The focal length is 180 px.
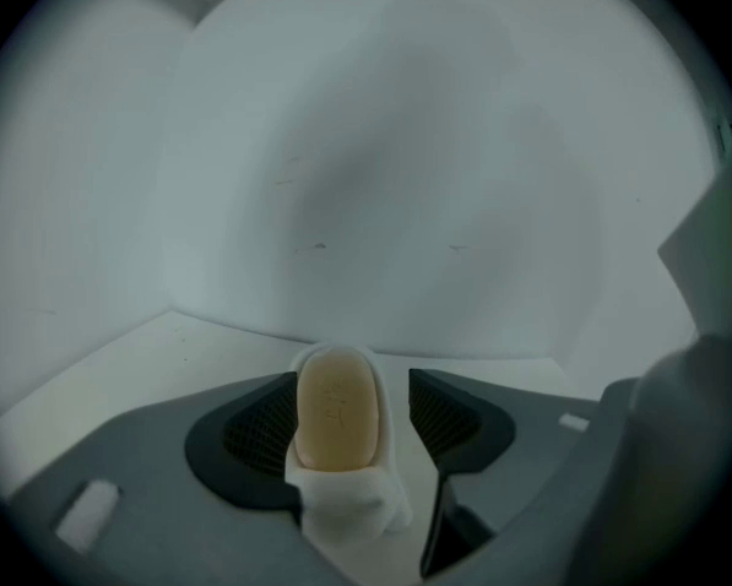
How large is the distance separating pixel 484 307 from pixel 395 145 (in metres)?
0.23

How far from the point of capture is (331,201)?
210 mm

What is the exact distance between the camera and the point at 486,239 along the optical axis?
0.657 feet

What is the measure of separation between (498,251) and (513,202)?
0.07m

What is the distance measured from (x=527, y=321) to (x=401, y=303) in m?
0.20

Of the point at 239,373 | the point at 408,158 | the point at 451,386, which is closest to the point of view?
the point at 451,386

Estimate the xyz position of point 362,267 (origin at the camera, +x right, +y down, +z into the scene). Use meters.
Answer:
(-0.005, -0.032, 0.233)

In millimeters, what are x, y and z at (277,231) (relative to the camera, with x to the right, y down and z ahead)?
(-121, -84, 230)

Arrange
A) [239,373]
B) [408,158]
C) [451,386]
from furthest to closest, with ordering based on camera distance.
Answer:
1. [239,373]
2. [408,158]
3. [451,386]

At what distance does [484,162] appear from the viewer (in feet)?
0.56

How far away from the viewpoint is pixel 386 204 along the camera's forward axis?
0.669ft

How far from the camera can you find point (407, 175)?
0.625ft

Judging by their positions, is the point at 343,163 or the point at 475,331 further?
the point at 475,331

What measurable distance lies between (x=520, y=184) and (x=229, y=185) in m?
0.40

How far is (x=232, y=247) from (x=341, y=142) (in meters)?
0.22

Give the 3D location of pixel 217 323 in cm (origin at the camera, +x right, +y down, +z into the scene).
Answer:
(-28.4, 6.0, 29.7)

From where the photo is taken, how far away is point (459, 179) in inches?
7.21

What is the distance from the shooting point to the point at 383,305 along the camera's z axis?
0.24m

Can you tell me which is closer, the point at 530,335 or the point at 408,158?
the point at 408,158

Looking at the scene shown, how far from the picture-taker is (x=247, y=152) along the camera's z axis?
19.7 cm

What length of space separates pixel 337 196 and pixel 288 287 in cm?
14.2

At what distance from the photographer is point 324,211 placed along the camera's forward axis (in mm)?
215

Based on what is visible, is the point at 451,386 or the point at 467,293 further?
the point at 467,293
